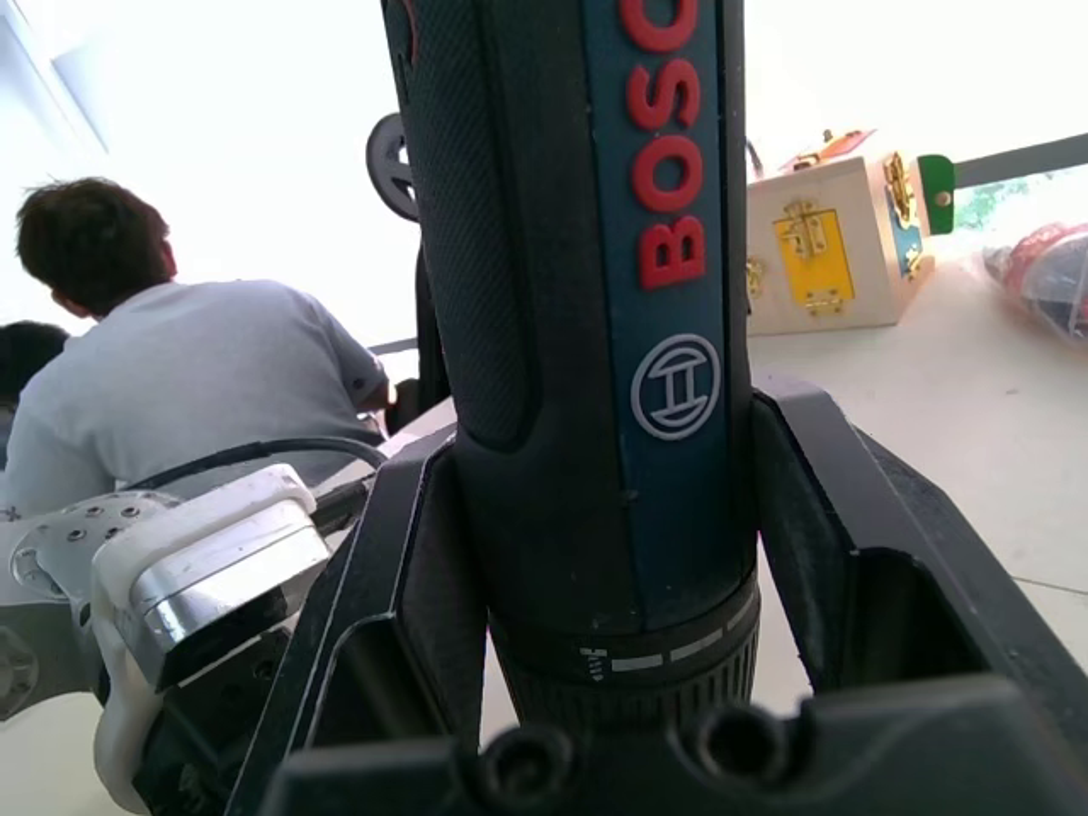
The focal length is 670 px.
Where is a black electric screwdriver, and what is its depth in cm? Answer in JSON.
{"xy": [575, 126], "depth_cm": 5.9}
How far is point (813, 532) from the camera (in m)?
0.06
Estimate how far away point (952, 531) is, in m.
0.06
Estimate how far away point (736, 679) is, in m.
0.09
